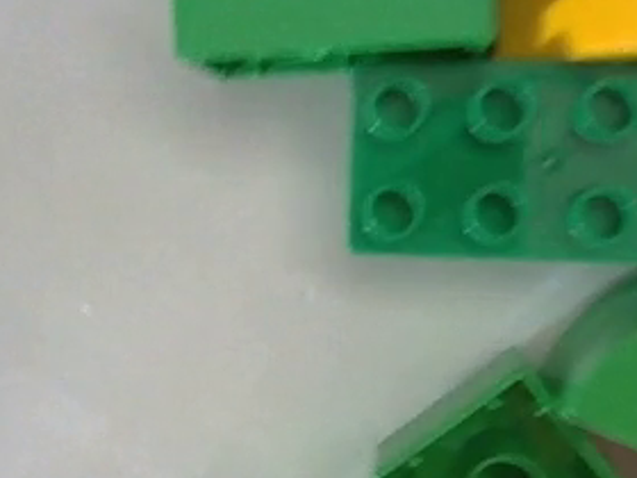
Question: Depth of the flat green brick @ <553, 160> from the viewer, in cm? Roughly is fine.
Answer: 14

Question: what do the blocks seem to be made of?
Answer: they look like they're made of hard plastic.

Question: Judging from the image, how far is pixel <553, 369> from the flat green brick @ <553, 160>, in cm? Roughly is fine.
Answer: 4

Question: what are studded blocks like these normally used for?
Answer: building things during play

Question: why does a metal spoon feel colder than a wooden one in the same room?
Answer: metal carries heat away from your hand faster than wood does.

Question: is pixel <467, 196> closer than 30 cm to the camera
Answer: Yes

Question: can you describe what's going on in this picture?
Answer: it's a close view of some toy building blocks on a pale, plain surface. most of them are green, with a bit of yellow at the top right. they're bunched toward the top and right, and the left side is mostly empty.

